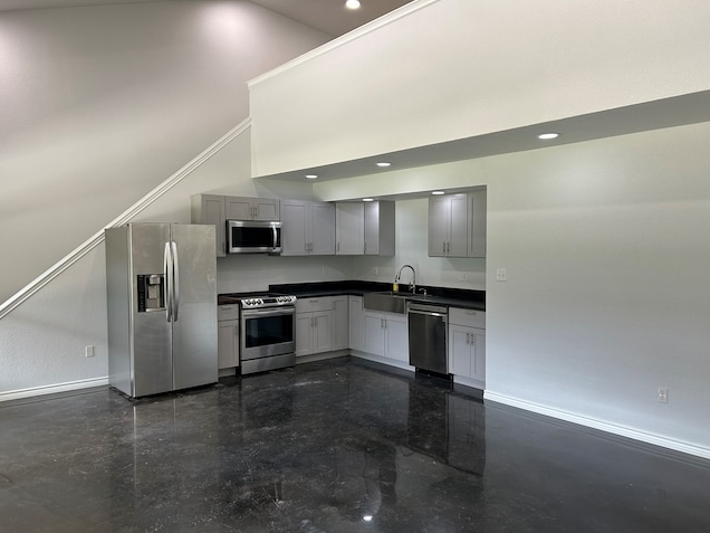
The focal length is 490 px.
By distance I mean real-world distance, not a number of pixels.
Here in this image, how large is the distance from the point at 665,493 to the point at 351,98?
409cm

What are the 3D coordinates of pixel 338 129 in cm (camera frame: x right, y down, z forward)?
(-17, -142, 508)

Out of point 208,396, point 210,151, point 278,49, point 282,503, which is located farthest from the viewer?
point 278,49

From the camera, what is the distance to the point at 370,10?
735 centimetres

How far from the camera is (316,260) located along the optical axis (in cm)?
723

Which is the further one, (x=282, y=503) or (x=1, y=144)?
(x=1, y=144)

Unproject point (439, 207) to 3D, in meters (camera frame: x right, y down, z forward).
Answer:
(1.02, -0.71, 5.92)

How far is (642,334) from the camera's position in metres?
3.83

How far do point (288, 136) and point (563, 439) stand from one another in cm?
422

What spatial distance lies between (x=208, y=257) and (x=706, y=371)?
4.58 metres

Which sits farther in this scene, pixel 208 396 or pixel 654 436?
pixel 208 396

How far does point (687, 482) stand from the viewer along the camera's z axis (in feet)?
10.4

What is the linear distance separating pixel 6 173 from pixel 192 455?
4429 millimetres

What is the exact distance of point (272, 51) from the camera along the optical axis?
7886 mm

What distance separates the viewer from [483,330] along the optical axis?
5118mm

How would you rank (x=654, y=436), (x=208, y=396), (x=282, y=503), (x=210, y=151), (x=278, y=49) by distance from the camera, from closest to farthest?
(x=282, y=503) < (x=654, y=436) < (x=208, y=396) < (x=210, y=151) < (x=278, y=49)

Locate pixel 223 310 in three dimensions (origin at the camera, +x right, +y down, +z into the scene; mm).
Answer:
(-1530, 507, 5743)

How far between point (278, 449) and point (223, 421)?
85 cm

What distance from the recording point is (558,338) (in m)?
4.37

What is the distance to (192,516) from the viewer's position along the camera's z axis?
2789mm

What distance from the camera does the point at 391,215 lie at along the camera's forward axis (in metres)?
7.00

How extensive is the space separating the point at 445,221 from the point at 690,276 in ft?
8.93

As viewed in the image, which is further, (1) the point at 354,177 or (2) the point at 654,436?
(1) the point at 354,177
